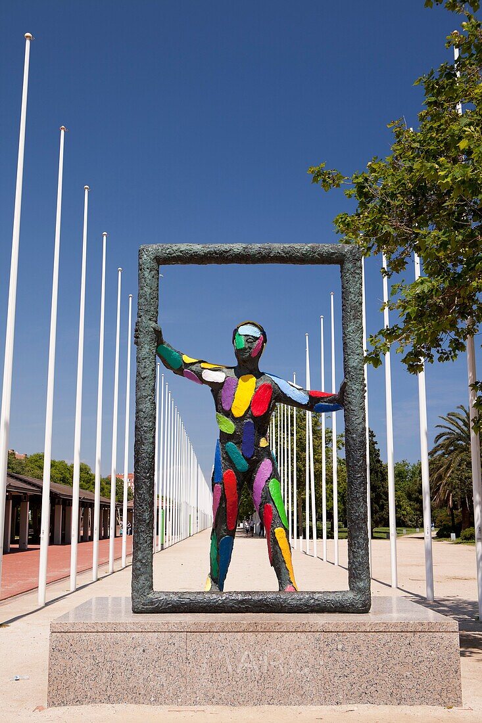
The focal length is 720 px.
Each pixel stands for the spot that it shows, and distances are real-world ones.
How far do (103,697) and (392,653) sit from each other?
2.64m

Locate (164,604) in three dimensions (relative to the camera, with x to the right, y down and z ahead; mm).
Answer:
(-766, 2440, 7277)

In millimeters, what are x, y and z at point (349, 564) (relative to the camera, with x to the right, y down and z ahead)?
(1142, 2135, 7625)

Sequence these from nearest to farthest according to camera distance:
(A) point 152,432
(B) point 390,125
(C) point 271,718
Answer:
(C) point 271,718 → (A) point 152,432 → (B) point 390,125

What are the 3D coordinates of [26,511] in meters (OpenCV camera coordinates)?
(-10.43, 7.31, 35.25)

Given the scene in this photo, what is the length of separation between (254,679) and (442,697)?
170 cm

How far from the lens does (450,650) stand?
6602mm

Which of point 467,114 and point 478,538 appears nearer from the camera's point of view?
point 467,114

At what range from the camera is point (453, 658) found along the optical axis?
259 inches

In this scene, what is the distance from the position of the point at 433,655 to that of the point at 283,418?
30148 millimetres

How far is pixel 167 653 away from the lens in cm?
657

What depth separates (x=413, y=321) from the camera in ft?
31.3

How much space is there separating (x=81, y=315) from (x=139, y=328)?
33.5 feet

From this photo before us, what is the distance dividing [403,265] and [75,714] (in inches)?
299

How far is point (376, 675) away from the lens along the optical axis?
21.5 ft

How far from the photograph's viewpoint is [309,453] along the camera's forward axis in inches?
1196

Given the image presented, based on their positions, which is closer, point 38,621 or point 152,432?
point 152,432

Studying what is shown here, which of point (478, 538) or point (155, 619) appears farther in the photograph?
point (478, 538)

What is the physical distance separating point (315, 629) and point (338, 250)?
3929 mm

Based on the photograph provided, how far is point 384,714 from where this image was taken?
6.22 metres

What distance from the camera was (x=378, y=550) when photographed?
3762 centimetres

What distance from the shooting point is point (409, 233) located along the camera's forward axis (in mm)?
10422

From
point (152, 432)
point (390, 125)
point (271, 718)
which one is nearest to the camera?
point (271, 718)
